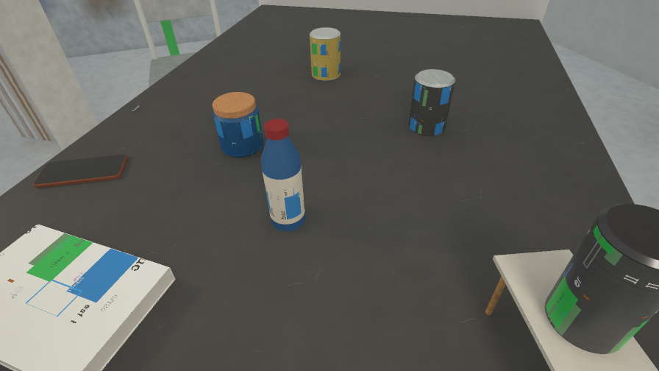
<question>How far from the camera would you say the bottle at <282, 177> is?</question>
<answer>The bottle at <282, 177> sits about 0.495 m away.</answer>
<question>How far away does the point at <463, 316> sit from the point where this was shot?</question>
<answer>That's 0.450 m.</answer>
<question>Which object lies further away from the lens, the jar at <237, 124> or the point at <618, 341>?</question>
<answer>That would be the jar at <237, 124>.</answer>
